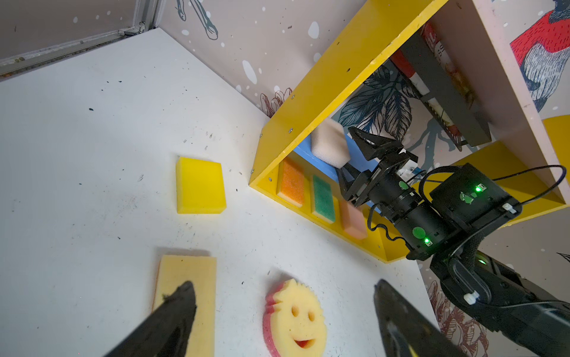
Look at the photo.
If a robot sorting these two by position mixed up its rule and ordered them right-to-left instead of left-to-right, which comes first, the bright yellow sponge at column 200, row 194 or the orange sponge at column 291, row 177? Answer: the orange sponge
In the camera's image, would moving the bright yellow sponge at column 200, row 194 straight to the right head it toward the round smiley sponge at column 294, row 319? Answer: yes
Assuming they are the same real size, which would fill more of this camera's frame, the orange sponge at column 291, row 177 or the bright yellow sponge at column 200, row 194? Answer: the bright yellow sponge
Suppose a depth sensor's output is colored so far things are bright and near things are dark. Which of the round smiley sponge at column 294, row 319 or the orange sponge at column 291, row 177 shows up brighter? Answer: the orange sponge
